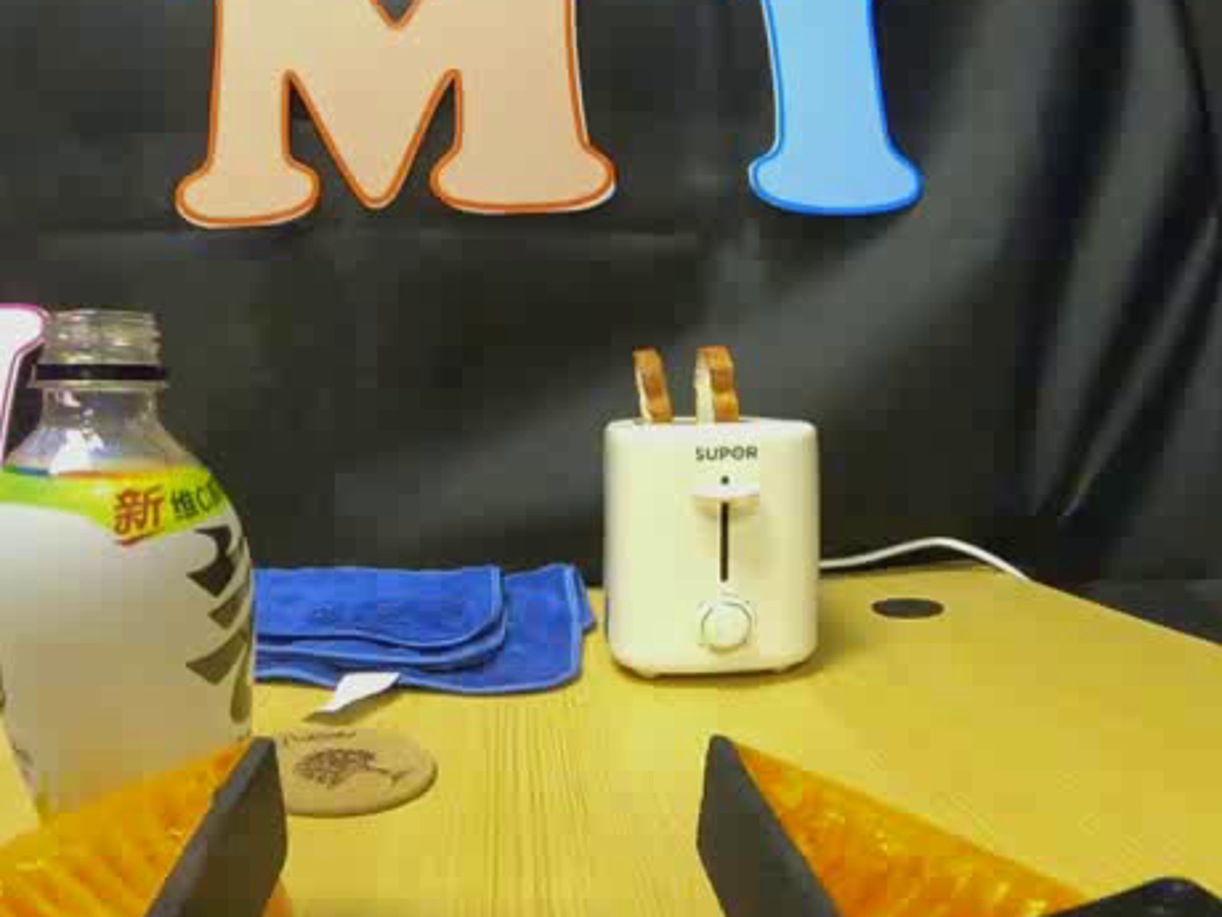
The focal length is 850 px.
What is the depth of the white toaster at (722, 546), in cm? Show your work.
Physical span ≈ 12.0 cm
Endpoints: (604, 546), (819, 546)
Span in pixels = 819 − 604 = 215 px
Depth = focal length × physical span / span in pixels = 850 × 12.0 / 215 = 47.4 cm
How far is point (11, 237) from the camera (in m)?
0.67
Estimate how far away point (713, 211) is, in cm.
66.3
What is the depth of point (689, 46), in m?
0.65
